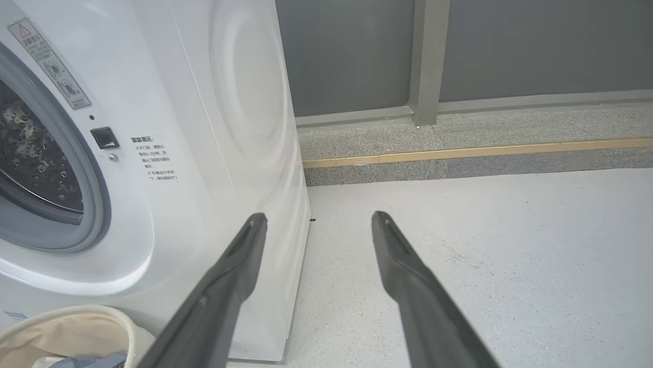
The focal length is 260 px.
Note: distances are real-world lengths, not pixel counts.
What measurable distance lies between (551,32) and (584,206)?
0.62 m

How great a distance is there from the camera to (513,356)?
18.41 inches

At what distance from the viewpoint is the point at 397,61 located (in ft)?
3.24

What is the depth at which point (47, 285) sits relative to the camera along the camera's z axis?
0.40 metres

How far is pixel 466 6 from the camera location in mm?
878

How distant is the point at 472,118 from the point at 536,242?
58.4cm

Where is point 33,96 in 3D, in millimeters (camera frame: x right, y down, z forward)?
(-286, -86, 234)

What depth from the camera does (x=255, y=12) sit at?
1.314 ft

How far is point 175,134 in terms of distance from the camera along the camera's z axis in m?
0.23

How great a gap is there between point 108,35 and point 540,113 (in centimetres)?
132.8

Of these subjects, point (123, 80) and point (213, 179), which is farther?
point (213, 179)

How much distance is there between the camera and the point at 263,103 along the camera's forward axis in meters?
0.43

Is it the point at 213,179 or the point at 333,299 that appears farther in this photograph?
the point at 333,299

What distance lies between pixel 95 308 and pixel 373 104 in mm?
1028

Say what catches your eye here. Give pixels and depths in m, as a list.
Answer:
- grey post (428, 54): 0.919 m
- yellow strip (459, 151): 0.903 m

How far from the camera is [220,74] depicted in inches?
11.64

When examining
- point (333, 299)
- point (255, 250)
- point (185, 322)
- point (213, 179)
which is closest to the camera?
point (185, 322)

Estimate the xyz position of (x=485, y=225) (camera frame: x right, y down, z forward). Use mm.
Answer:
(444, 116, 743)
